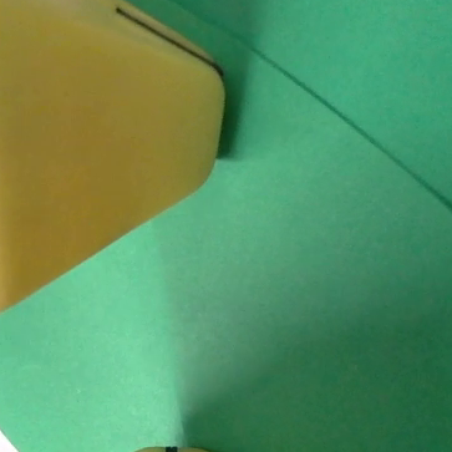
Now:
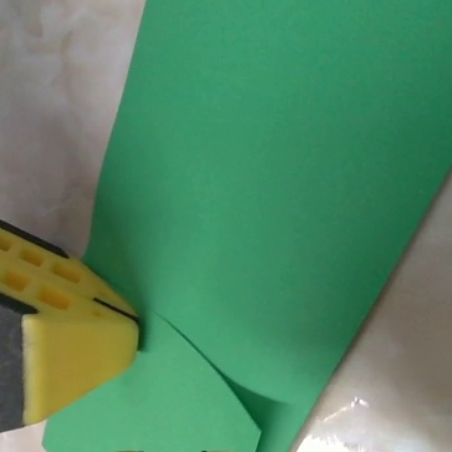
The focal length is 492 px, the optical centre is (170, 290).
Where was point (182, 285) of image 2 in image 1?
[319, 89]
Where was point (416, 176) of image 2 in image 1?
out of view
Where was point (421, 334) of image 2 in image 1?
out of view
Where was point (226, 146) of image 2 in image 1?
out of view
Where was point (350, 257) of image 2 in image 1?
out of view
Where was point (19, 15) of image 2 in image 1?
out of view
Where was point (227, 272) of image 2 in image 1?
out of view
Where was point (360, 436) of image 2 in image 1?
out of view
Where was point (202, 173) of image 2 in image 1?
out of view
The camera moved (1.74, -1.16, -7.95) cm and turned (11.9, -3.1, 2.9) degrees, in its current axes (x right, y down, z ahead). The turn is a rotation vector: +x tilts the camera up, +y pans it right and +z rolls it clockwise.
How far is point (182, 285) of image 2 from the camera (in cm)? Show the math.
Same point in image 1: (319, 89)
Lens distortion: small
With the camera's turn undone = (319, 89) rotated by (-11.9, 3.1, -2.9) degrees = (331, 191)
Disparity in x = 331 - 182 = 149 px
Pixels from centre = 331 - 170 = 161 px
Depth = (focal length * move right - pixels from centre * move ahead) / disparity = (492 * 1.74 - 161 * (-7.95)) / 149 = (856.08 - (-1279.95)) / 149 = 2136.03 / 149 = 14.3 cm
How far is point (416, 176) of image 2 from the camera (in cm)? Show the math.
Same point in image 1: out of view, so can't triangulate
Depth by eye ~ 9.5 cm
